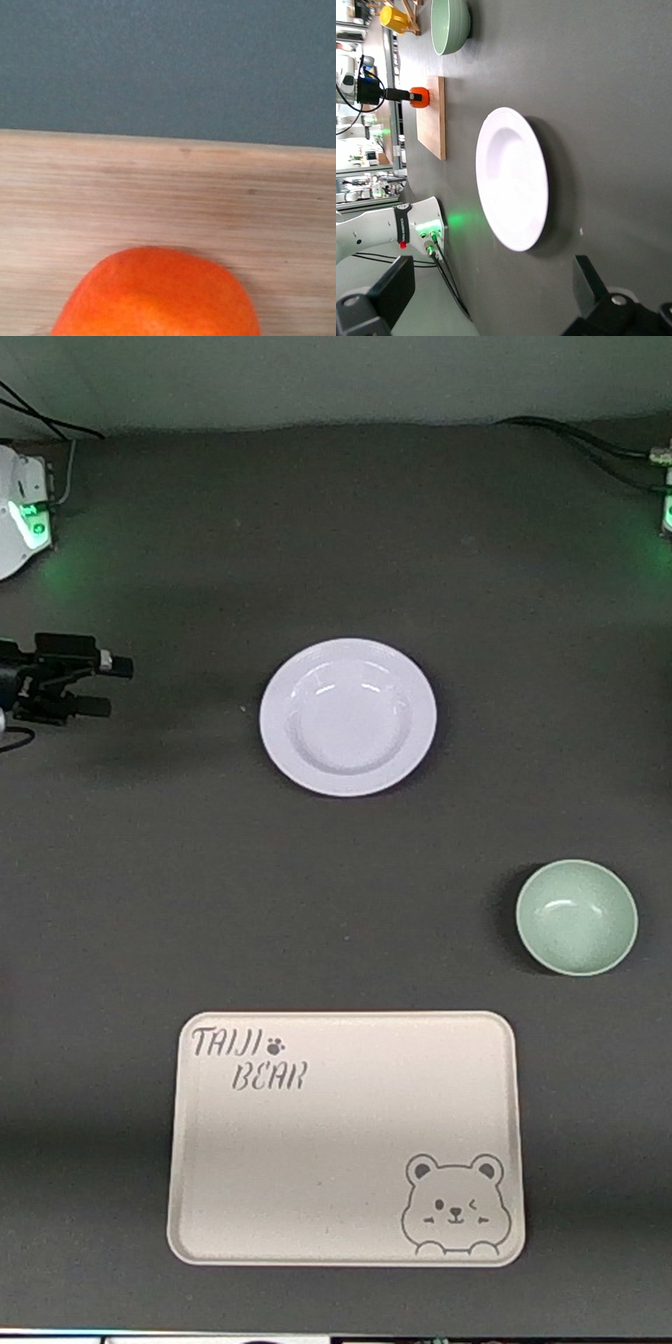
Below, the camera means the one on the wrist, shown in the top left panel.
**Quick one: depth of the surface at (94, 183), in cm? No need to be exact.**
17 centimetres.

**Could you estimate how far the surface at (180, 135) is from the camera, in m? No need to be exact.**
0.17 metres.

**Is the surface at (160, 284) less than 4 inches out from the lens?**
No.

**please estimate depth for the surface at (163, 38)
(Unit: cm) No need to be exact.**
17 centimetres.

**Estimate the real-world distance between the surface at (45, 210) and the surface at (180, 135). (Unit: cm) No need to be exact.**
6 centimetres.

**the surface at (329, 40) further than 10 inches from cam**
No.

